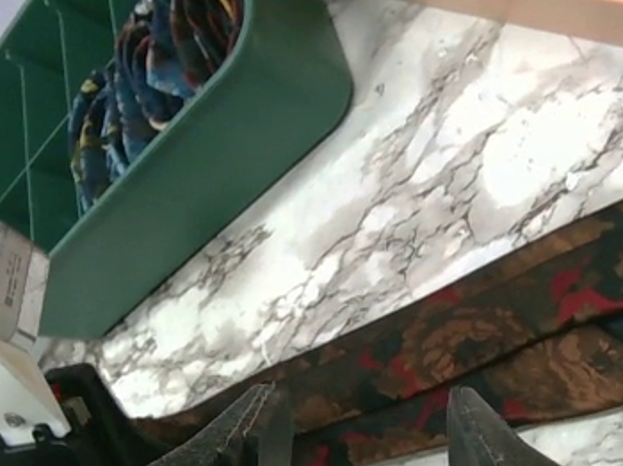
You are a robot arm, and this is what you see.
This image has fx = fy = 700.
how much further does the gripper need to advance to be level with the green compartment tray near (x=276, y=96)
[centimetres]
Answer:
22.7
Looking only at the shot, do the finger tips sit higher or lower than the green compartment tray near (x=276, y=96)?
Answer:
lower
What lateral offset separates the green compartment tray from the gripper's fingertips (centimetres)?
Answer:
5.0 to the left
